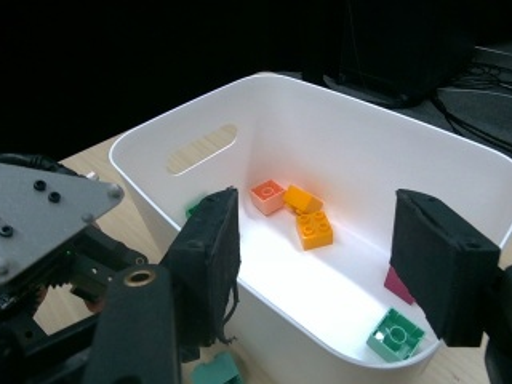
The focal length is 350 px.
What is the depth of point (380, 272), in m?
0.33
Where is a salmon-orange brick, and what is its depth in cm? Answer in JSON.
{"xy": [269, 196], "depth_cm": 38.5}
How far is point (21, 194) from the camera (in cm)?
13.7
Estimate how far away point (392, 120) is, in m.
0.28
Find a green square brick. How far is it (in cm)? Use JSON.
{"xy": [396, 335], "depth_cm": 27.2}
